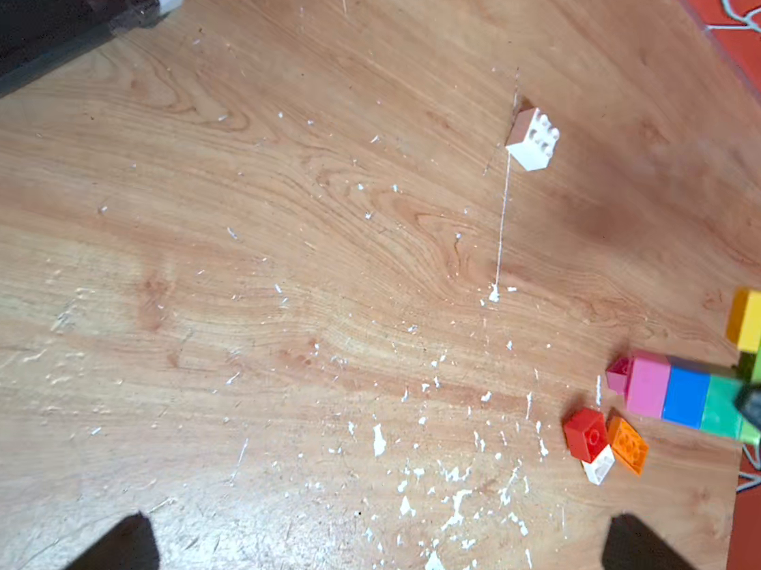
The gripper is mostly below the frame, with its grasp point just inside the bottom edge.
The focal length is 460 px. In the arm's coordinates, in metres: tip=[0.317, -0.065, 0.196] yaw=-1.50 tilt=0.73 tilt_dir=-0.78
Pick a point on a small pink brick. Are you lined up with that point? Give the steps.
Small pink brick: at (650, 369)
Spot straight below the gripper: (192, 376)
Gap right in the image ~ 0.244 m
Gap up in the image ~ -0.006 m
Image right, in the arm's axes = (cos(yaw), sin(yaw)) = (cos(-1.50), sin(-1.50)) = (0.071, -0.997)
Image up, in the arm's axes = (-sin(yaw), cos(yaw)) = (0.997, 0.071)
Move = gap right * image right + gap up * image up = 0.244 * (0.071, -0.997) + (-0.006) * (0.997, 0.071) = (0.011, -0.244) m
Goal = tip + move = (0.317, -0.065) + (0.011, -0.244) = (0.328, -0.309) m
Distance to move = sqrt(0.011**2 + (-0.244)**2) = 0.244 m
Lined up (within 0.02 m)? 0.244 >= 0.02, so no
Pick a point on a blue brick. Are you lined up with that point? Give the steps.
Blue brick: at (686, 388)
Spot straight below the gripper: (192, 376)
Gap right in the image ~ 0.256 m
Gap up in the image ~ -0.016 m
Image right, in the arm's axes = (cos(yaw), sin(yaw)) = (cos(-1.50), sin(-1.50)) = (0.071, -0.997)
Image up, in the arm's axes = (-sin(yaw), cos(yaw)) = (0.997, 0.071)
Move = gap right * image right + gap up * image up = 0.256 * (0.071, -0.997) + (-0.016) * (0.997, 0.071) = (0.002, -0.256) m
Goal = tip + move = (0.317, -0.065) + (0.002, -0.256) = (0.319, -0.321) m
Distance to move = sqrt(0.002**2 + (-0.256)**2) = 0.256 m
Lined up (within 0.02 m)? 0.256 >= 0.02, so no
